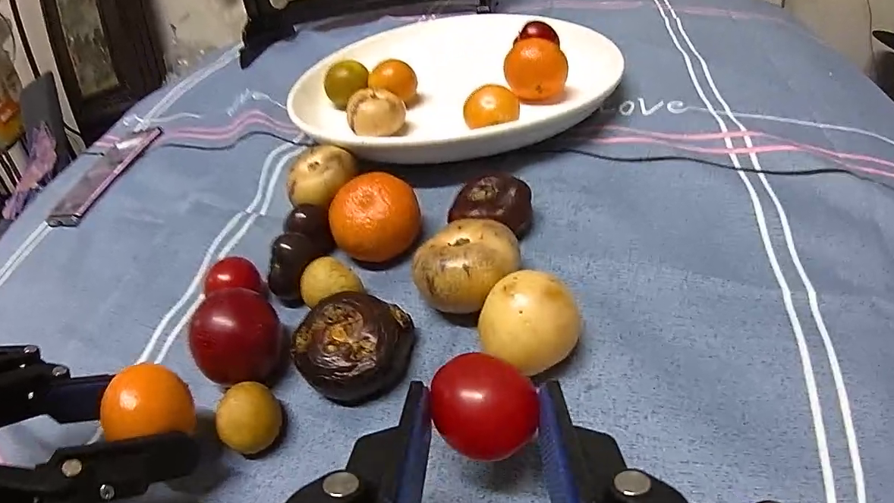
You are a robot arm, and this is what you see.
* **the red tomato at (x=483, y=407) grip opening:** 3.1 cm
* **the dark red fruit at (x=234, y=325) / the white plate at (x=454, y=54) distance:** 33.4 cm
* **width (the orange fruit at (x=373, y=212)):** 4.4 cm
